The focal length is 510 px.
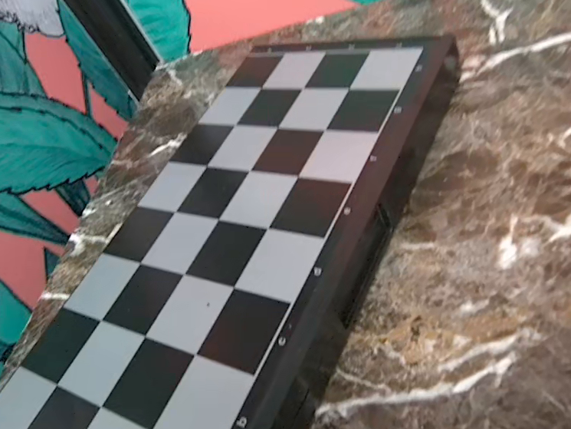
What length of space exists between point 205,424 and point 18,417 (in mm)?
98

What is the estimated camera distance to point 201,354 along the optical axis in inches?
8.53

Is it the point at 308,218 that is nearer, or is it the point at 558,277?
the point at 558,277

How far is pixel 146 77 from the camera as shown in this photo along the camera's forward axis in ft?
1.706

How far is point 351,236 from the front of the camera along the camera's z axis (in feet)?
0.731

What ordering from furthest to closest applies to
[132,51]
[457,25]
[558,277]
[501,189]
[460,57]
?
1. [132,51]
2. [457,25]
3. [460,57]
4. [501,189]
5. [558,277]

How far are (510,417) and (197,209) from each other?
7.06 inches

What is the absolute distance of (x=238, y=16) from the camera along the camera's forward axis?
47.7 cm

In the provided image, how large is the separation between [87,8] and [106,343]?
328mm

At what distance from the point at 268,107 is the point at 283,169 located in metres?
0.058

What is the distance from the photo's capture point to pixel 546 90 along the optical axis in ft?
0.862

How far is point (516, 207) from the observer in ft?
0.740

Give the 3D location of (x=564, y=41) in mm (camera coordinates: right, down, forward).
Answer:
(159, -92, 280)

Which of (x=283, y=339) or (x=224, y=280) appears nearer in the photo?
(x=283, y=339)

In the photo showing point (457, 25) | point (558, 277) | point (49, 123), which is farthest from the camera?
point (49, 123)

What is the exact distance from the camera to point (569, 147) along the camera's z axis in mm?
233

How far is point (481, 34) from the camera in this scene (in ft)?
1.040

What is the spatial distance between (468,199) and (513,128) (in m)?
0.049

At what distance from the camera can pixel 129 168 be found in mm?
392

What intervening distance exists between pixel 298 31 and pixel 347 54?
115 mm

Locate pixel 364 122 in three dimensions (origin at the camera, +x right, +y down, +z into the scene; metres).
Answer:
(0.042, -0.044, 0.265)

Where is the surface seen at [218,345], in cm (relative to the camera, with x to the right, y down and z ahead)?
(-2.7, 5.1, 21.6)

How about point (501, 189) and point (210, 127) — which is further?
point (210, 127)
